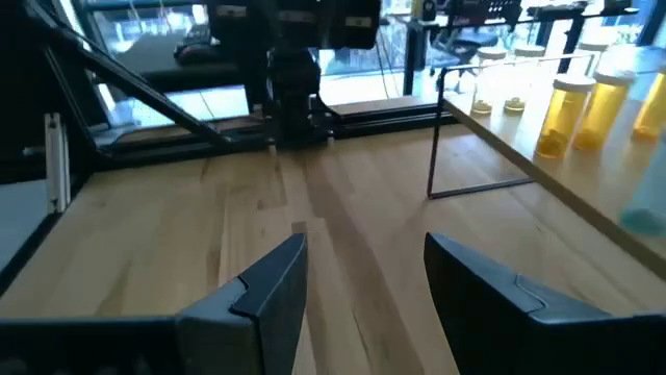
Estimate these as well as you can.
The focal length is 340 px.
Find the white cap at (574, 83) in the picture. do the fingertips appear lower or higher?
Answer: lower
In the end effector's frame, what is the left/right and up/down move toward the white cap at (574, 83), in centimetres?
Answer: right: 15.9 centimetres and up: 4.1 centimetres
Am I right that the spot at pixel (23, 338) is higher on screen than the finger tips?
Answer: no
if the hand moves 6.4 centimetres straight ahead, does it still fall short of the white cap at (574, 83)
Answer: yes
